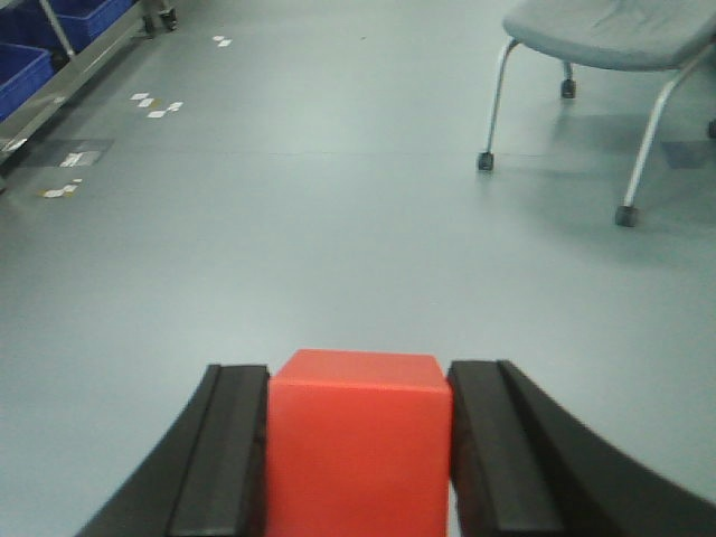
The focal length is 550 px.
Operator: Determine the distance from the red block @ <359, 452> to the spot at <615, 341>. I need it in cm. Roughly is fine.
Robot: It's about 123 cm.
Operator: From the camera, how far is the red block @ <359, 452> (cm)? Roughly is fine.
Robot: The red block @ <359, 452> sits about 10 cm away.
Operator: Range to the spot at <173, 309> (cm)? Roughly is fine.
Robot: That's 144 cm.
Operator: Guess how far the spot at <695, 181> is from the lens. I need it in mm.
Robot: Roughly 1500 mm from the viewpoint.
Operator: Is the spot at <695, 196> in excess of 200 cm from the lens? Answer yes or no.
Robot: no
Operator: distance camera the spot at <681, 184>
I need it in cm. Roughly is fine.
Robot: 150 cm or so.
